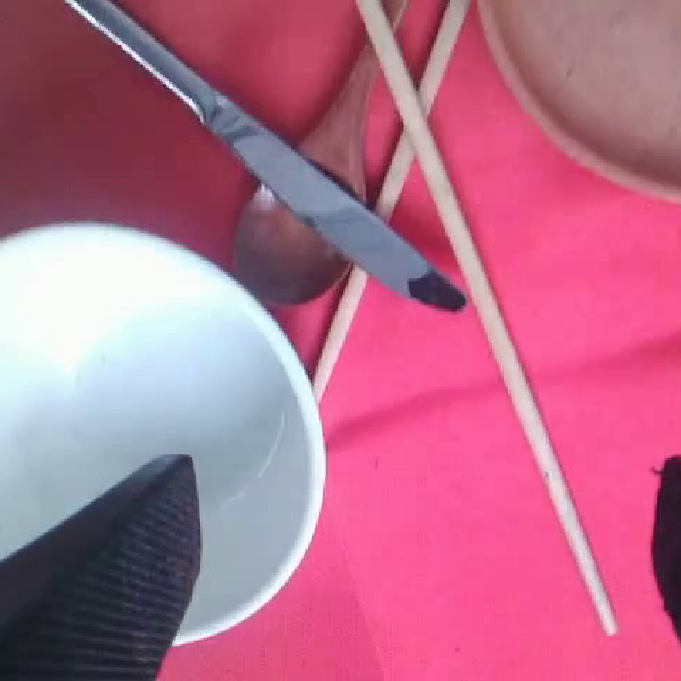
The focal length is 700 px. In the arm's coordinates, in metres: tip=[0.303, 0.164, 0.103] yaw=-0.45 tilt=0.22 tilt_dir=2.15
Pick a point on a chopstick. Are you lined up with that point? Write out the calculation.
Chopstick: at (487, 309)
Going straight down, the gripper lands at: (482, 327)
Offset right in the picture ≈ 0.002 m
Offset up in the picture ≈ 0.005 m
Picture right, in the arm's axes = (cos(yaw), sin(yaw)) = (cos(-0.45), sin(-0.45)) = (0.900, -0.435)
Picture up, in the arm's axes = (-sin(yaw), cos(yaw)) = (0.435, 0.900)
Move = offset right · picture right + offset up · picture up = 0.002 · (0.900, -0.435) + 0.005 · (0.435, 0.900) = (0.004, 0.004) m
Target = tip + move = (0.303, 0.164) + (0.004, 0.004) = (0.307, 0.168) m
Distance to move = √(0.004² + 0.004²) = 0.006 m
Lined up (within 0.02 m)? 0.006 < 0.02, so yes
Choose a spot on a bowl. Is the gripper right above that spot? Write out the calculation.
Bowl: at (101, 397)
Going straight down, the gripper lands at: (482, 327)
Offset right in the picture ≈ -0.129 m
Offset up in the picture ≈ -0.031 m
Picture right, in the arm's axes = (cos(yaw), sin(yaw)) = (cos(-0.45), sin(-0.45)) = (0.900, -0.435)
Picture up, in the arm's axes = (-sin(yaw), cos(yaw)) = (0.435, 0.900)
Move = offset right · picture right + offset up · picture up = -0.129 · (0.900, -0.435) + (-0.031) · (0.435, 0.900) = (-0.130, 0.028) m
Target = tip + move = (0.303, 0.164) + (-0.130, 0.028) = (0.173, 0.192) m
Distance to move = √((-0.130)² + 0.028²) = 0.133 m
Lined up (within 0.02 m)? 0.133 ≥ 0.02, so no
